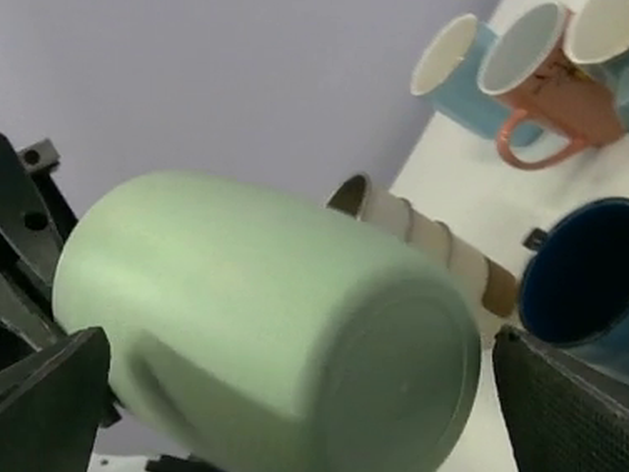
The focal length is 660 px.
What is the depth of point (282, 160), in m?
0.813
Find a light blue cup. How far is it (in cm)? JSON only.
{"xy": [447, 67], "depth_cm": 56.1}
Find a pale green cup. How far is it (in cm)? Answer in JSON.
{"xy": [292, 342], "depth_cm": 12.2}
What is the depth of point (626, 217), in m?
0.343
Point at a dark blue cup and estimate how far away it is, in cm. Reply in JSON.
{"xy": [618, 292], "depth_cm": 37.6}
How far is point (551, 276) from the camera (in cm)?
37.2
